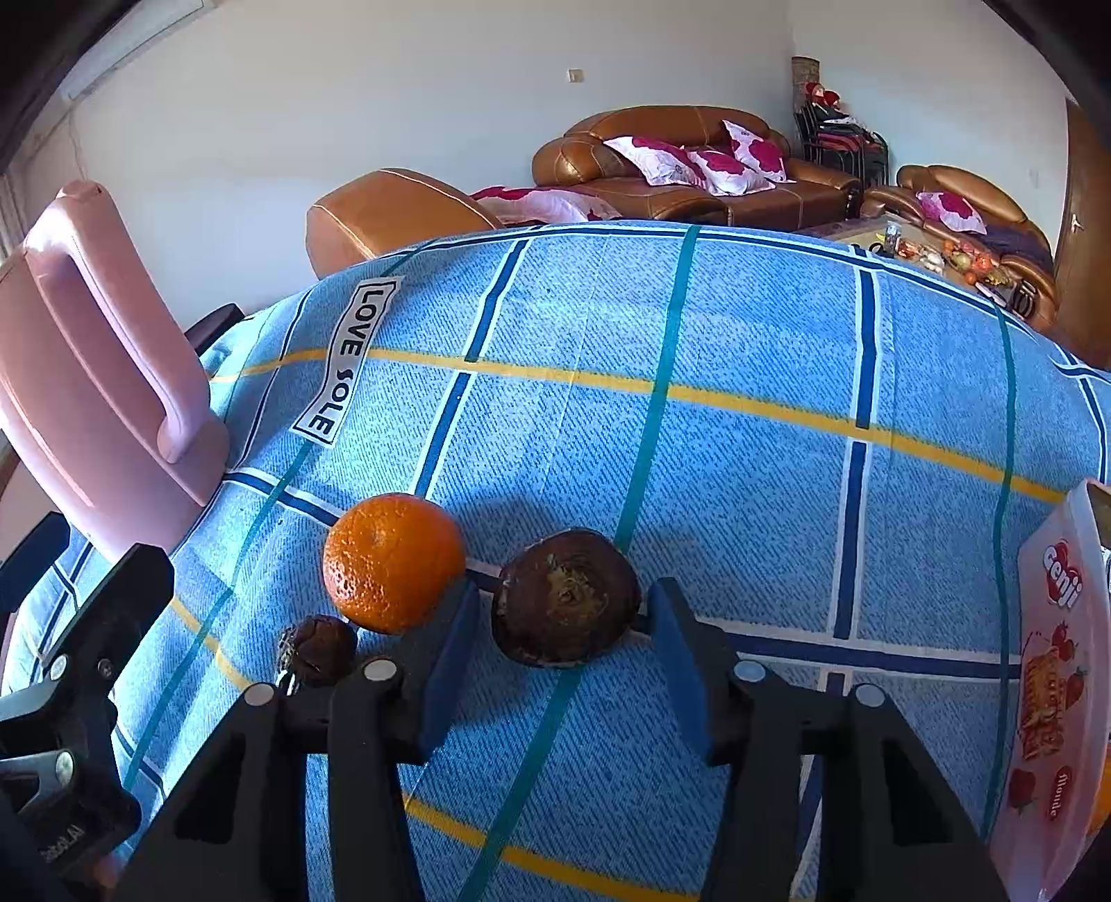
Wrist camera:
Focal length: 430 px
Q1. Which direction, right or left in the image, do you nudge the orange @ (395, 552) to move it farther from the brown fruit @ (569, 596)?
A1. left

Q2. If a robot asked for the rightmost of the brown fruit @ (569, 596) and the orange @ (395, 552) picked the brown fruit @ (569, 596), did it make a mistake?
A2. no

